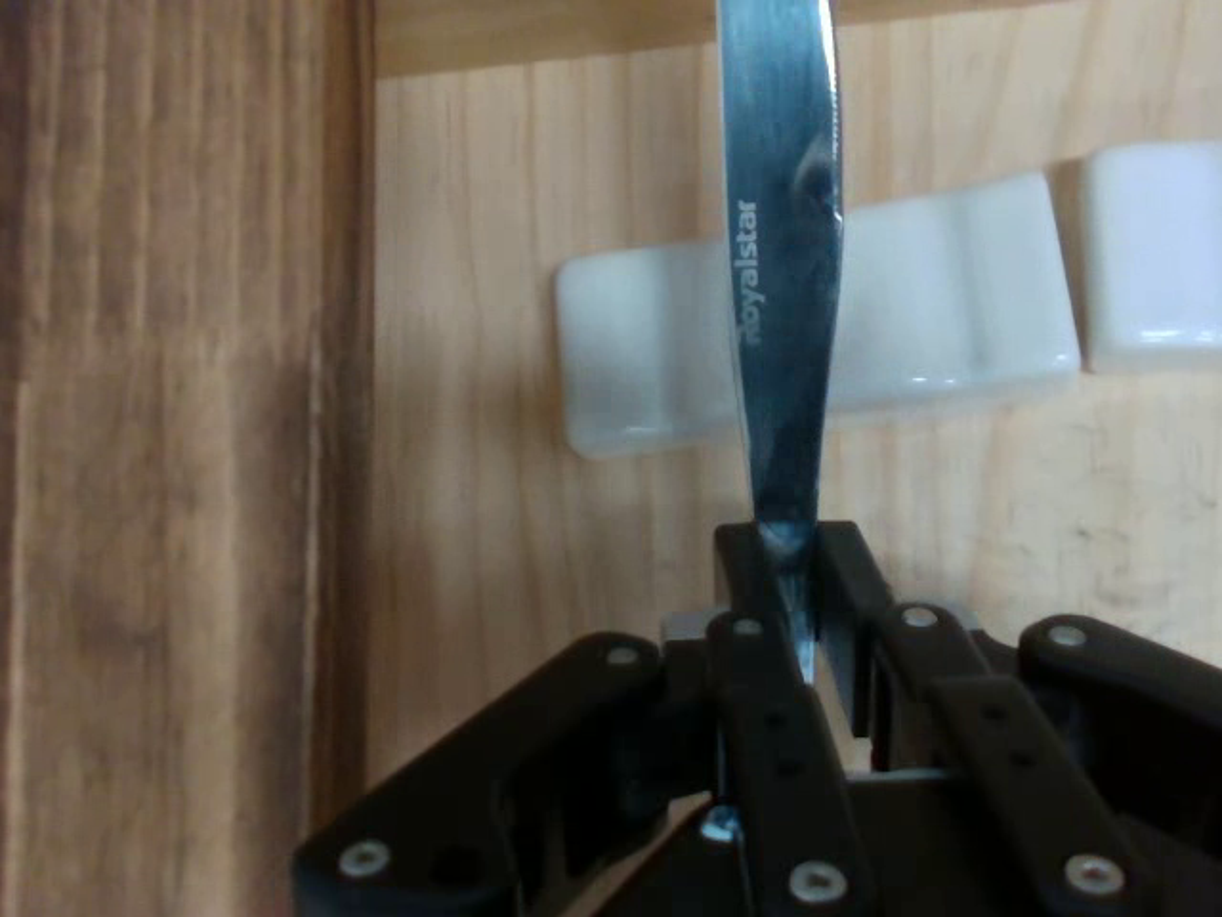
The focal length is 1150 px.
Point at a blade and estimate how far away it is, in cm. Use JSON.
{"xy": [778, 42], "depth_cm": 17.0}
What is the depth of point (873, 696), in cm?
15.6
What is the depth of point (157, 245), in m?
0.171
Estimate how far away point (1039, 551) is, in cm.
23.8
